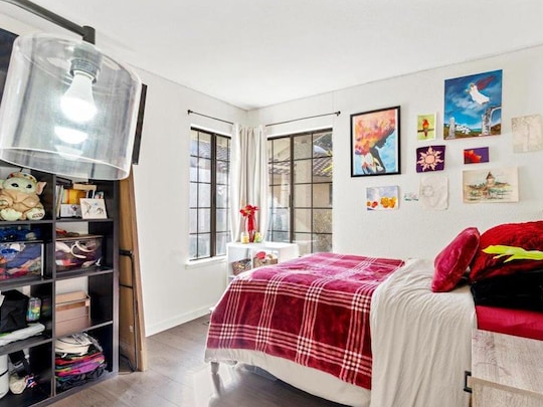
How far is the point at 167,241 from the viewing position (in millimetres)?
3307

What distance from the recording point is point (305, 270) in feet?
7.65

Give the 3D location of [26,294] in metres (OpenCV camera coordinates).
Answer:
(-1.70, 0.64, 2.28)

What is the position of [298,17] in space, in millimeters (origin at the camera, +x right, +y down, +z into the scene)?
(191, -1301, 2178)

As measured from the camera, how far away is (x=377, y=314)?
1.62m

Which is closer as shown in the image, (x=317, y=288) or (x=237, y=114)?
(x=317, y=288)

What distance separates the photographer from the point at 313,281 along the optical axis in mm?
1989

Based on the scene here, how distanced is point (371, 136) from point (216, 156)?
1888 millimetres

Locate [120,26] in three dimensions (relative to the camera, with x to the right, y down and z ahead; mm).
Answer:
(-1098, -1292, 2352)

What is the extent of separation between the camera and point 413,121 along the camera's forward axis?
3.07m

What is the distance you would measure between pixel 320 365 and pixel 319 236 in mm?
2177

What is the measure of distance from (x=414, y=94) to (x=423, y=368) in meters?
2.56

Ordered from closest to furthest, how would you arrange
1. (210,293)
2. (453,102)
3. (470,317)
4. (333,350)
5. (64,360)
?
1. (470,317)
2. (333,350)
3. (64,360)
4. (453,102)
5. (210,293)

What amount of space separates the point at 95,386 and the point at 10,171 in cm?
158

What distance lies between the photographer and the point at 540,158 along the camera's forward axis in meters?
2.49

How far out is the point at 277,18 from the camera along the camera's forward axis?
86.5 inches

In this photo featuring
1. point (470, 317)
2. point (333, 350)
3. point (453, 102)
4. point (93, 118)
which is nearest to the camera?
point (93, 118)

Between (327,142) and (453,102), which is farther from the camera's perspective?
(327,142)

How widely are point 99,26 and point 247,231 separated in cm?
247

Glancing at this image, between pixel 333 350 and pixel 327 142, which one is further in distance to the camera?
pixel 327 142

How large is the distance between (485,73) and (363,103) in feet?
3.72

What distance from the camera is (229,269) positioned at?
386 cm

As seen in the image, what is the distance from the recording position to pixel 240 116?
4.24 meters
